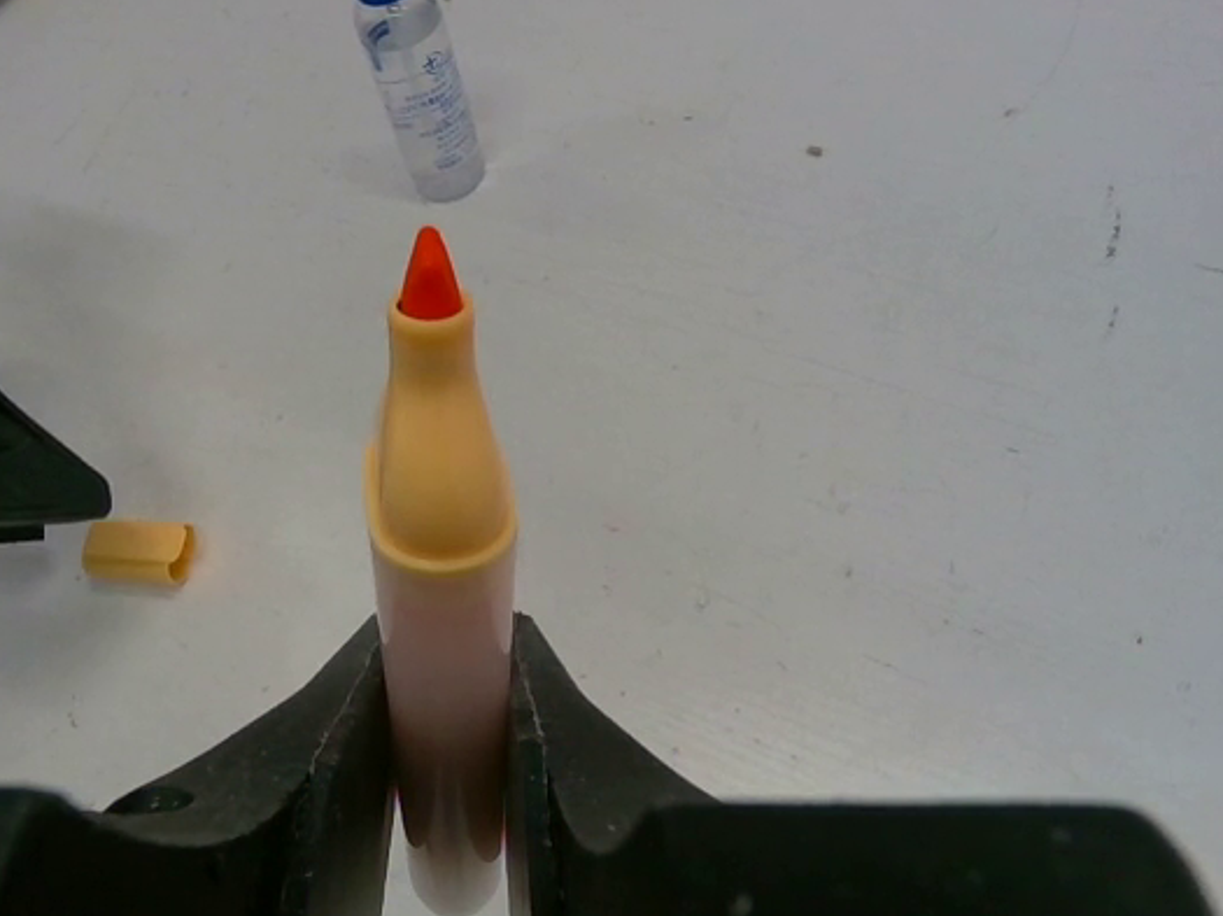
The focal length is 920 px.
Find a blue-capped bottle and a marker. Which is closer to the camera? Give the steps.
Blue-capped bottle: at (401, 19), depth: about 32.0 cm
Marker: at (441, 516), depth: about 8.6 cm
Compare the depths: 8.6 < 32.0
Closer: marker
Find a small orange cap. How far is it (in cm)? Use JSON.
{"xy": [432, 290], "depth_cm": 7.5}
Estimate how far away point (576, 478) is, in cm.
32.5
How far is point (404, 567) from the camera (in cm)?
9.1
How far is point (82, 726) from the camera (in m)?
0.326
